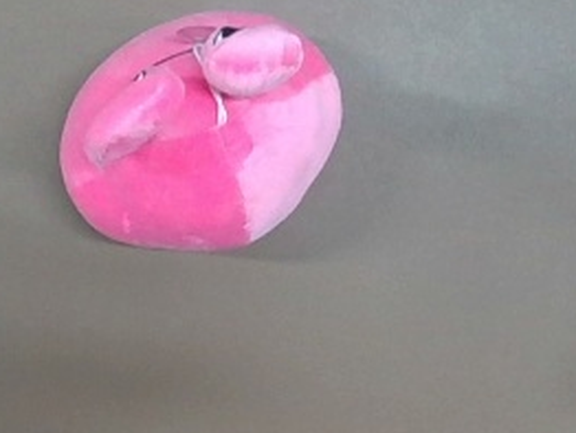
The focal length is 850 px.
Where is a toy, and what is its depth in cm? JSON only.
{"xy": [203, 128], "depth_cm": 47.5}
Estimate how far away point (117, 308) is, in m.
0.658
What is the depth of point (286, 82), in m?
0.474
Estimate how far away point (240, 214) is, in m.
0.509
